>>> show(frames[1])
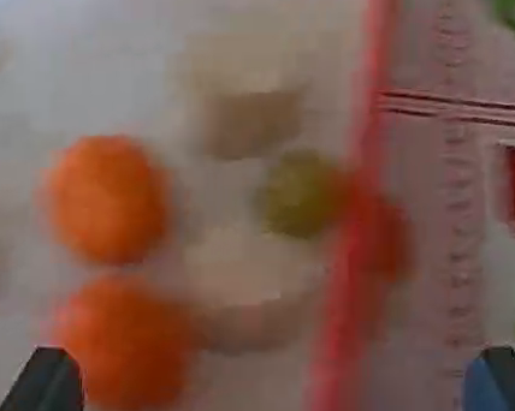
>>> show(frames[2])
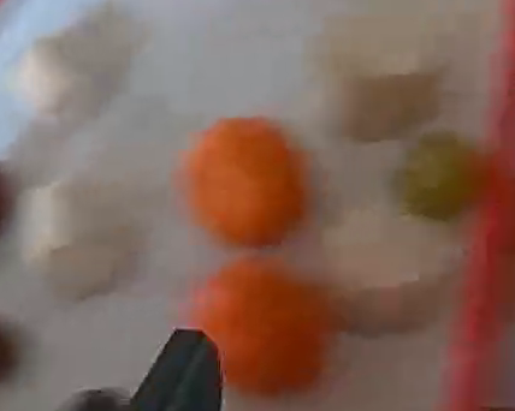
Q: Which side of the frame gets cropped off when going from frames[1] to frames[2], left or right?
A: Right.
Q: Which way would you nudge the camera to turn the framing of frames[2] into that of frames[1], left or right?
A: Right.
